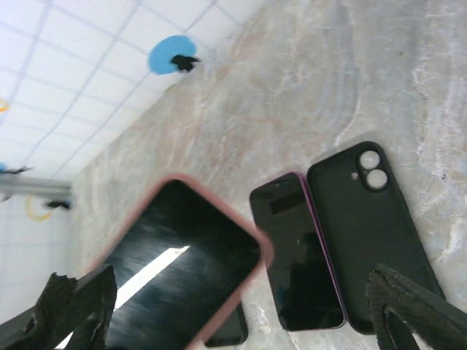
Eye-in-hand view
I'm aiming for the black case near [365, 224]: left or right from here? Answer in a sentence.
The side of the gripper that the black case near [365, 224] is on is the right.
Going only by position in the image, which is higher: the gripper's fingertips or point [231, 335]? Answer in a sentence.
The gripper's fingertips are higher in the image.
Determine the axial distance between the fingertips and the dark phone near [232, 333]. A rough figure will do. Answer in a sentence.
Counting only the direction the gripper points, the dark phone near [232, 333] is ahead of the jaw tips by 0.14 metres.
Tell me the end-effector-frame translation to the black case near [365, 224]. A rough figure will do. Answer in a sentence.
The hand-frame displacement from the fingertips to the black case near [365, 224] is 0.11 metres right, 0.07 metres down and 0.13 metres forward.
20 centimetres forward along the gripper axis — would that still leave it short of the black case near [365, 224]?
No.
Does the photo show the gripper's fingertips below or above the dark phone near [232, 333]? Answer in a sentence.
In the photo, the gripper's fingertips are above the dark phone near [232, 333].
